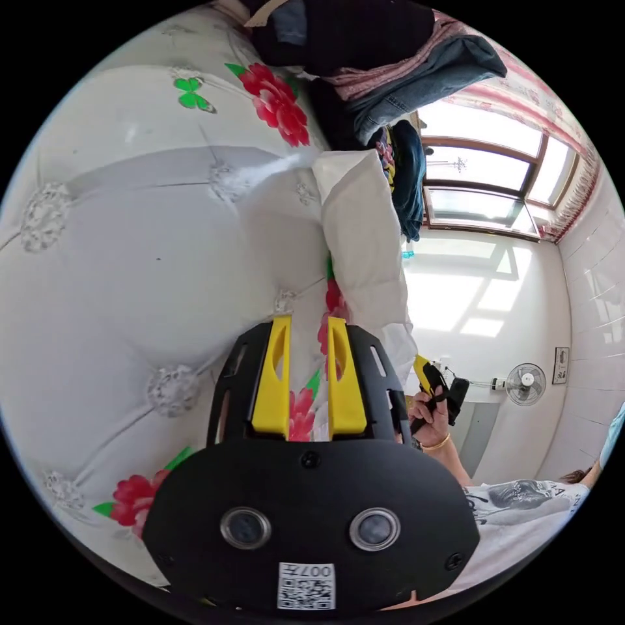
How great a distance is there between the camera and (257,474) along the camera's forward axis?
0.133ft

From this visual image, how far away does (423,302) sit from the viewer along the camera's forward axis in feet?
5.853

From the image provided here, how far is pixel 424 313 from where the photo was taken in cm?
176.9

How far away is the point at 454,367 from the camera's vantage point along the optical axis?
1.527 meters

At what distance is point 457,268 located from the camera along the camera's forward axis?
1595mm

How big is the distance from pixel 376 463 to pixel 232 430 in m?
0.052

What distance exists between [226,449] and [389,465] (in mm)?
52

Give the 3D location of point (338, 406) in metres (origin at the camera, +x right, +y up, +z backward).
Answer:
(0.010, -0.035, -0.068)

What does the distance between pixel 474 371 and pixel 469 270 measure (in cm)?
107.5

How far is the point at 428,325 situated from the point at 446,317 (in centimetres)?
22.7

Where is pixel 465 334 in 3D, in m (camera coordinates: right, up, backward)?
(1.574, -0.164, -1.511)

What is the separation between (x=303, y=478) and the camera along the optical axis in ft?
0.134

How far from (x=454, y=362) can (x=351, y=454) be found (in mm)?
2119

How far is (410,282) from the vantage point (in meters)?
1.848

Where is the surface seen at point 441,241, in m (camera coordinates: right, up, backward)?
(1.468, 0.886, -1.685)

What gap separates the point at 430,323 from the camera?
5.647 ft

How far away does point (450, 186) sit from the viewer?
4.405 feet

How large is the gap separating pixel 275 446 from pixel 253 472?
1.1 centimetres
